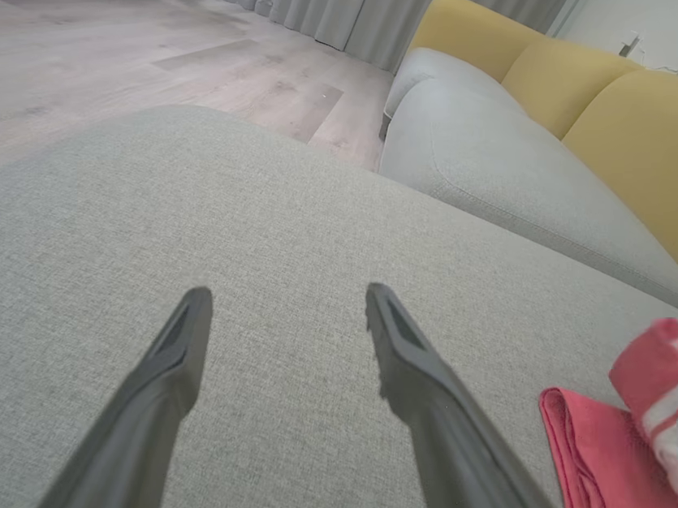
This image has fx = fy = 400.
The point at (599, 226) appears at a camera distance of 30 inches.
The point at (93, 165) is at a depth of 11 inches.
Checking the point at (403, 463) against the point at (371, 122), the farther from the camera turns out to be the point at (371, 122).
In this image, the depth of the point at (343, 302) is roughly 10 inches.
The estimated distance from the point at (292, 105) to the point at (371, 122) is 19 inches.
